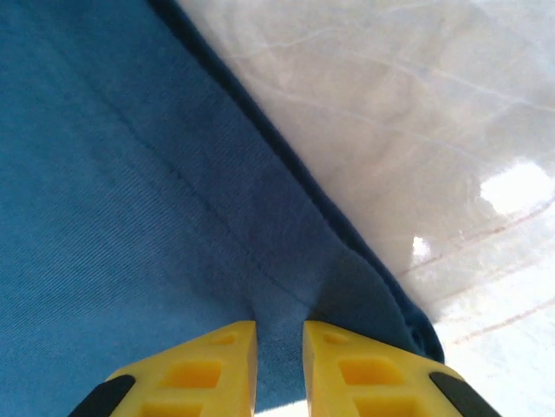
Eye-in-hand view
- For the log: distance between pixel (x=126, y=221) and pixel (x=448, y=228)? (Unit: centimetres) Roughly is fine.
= 7
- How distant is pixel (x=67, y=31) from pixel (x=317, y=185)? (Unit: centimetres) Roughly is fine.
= 6
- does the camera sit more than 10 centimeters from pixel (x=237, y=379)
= No.
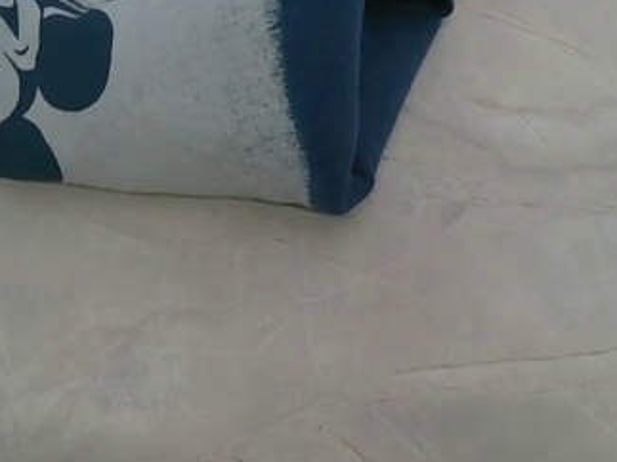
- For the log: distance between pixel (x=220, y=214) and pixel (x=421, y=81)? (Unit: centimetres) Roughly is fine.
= 8
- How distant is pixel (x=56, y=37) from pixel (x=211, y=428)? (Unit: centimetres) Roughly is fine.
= 10
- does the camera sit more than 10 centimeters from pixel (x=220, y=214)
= Yes.
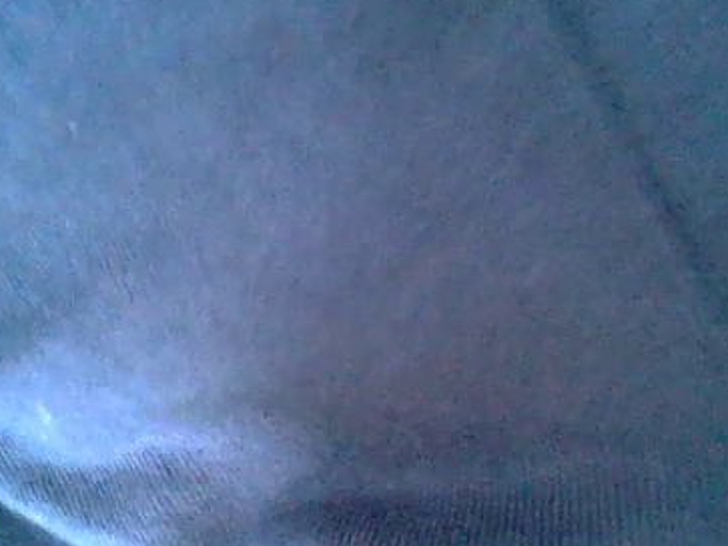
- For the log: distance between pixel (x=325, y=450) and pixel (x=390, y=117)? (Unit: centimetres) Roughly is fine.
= 4
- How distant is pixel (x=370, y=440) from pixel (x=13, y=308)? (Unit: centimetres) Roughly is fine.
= 5
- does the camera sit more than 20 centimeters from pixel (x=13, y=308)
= No.
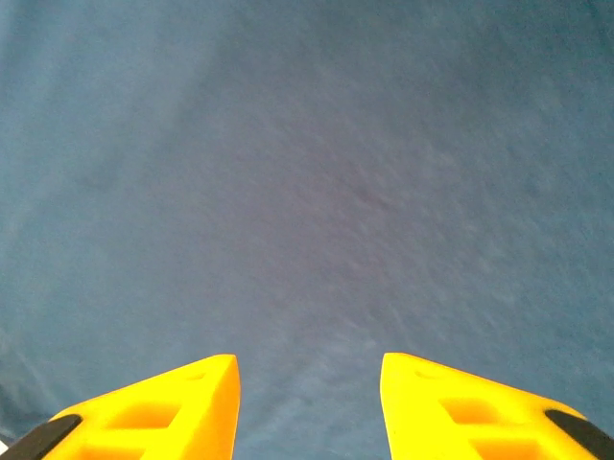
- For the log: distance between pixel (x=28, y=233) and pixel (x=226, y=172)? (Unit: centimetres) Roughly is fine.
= 20
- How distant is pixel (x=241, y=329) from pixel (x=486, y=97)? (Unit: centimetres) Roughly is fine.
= 17
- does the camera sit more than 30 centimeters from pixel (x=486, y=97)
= No.
